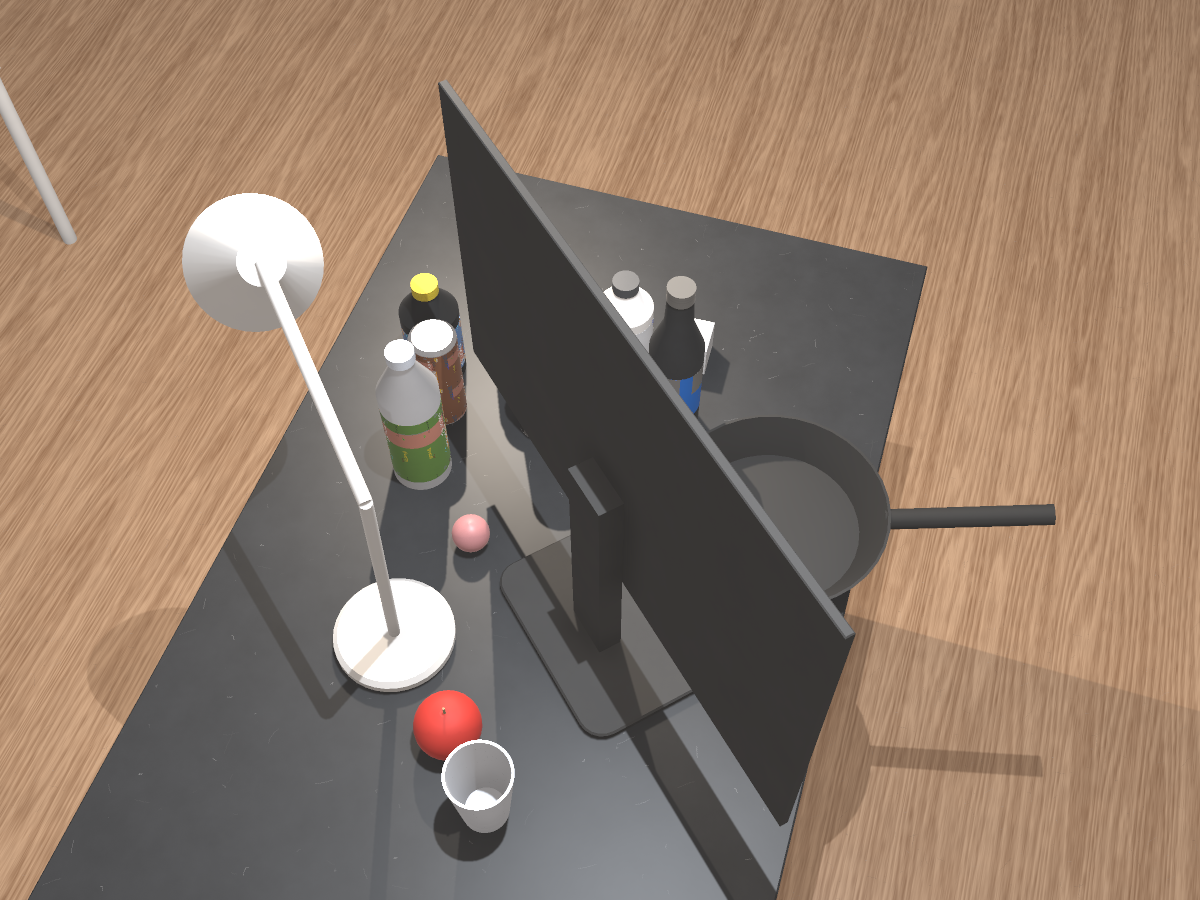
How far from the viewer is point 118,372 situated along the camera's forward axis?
8.348 feet

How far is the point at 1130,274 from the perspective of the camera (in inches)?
105.49

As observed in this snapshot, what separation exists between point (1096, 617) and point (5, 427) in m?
2.012

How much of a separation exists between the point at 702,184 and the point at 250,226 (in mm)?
1863

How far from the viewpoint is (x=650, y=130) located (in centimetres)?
291.9

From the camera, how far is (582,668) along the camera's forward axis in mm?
1329

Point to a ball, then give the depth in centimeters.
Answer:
(470, 533), 138.6 centimeters

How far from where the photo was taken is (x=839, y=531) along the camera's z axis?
4.677 feet

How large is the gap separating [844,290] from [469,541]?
22.83 inches

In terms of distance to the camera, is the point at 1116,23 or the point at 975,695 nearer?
the point at 975,695

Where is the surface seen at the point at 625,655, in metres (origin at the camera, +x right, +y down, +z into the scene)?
(0.026, 0.210, 1.337)

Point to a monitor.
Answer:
[635,505]

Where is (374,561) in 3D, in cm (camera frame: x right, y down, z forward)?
(-19.6, 9.7, 114.2)

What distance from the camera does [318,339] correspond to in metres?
2.589

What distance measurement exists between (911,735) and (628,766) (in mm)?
983

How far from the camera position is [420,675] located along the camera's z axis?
1.318 meters

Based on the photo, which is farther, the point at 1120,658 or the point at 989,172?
the point at 989,172

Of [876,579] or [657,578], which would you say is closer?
[657,578]

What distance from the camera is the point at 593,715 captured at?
1.301 m
